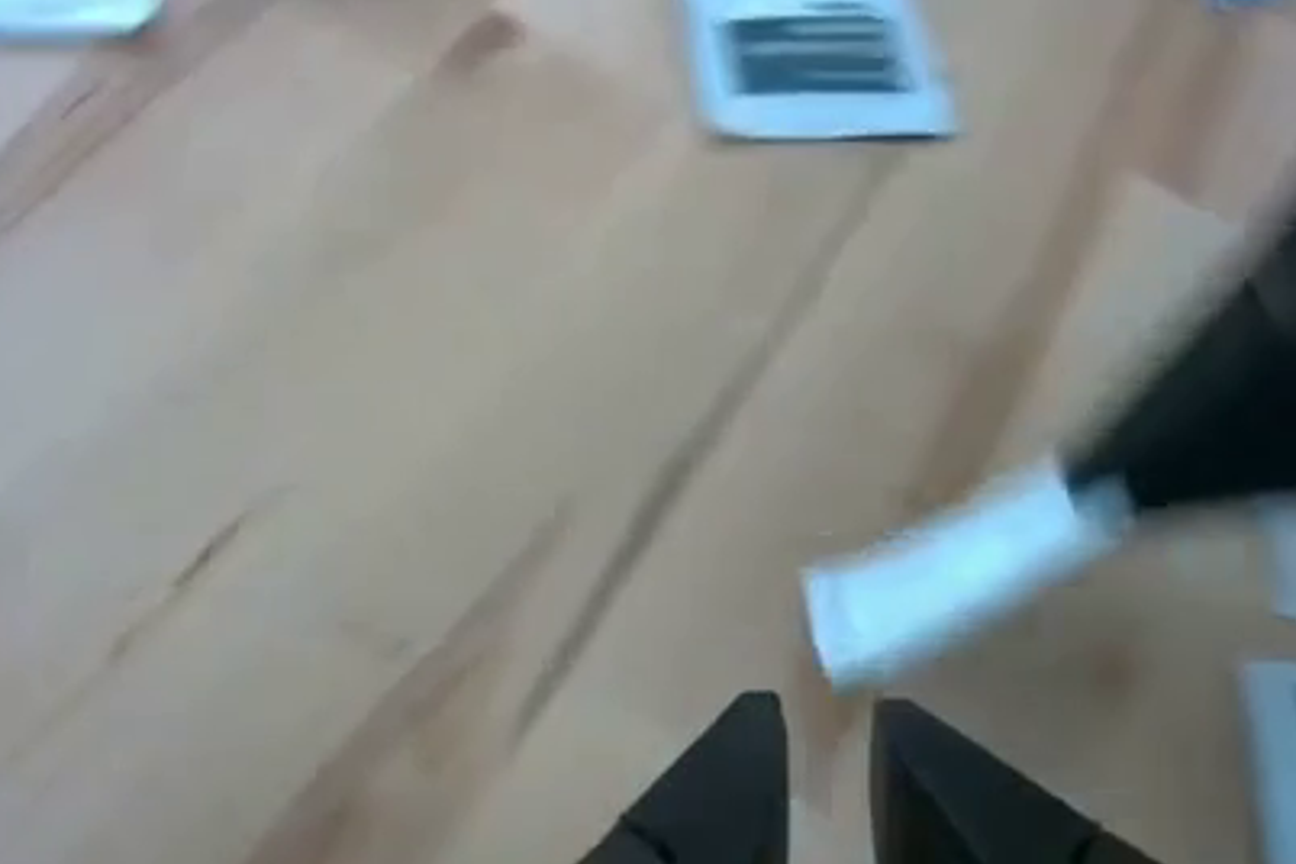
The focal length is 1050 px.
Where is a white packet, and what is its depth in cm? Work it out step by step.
Position in the image: (817, 69)
Edges: (691, 53), (933, 53)
Apparent size = 933 - 691 = 242 px
Real size: about 5.6 cm
Depth = focal length * real size / apparent size = 1050 * 5.6 / 242 = 24.3 cm
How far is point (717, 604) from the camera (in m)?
0.175
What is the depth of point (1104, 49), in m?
0.252
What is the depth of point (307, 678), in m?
0.159
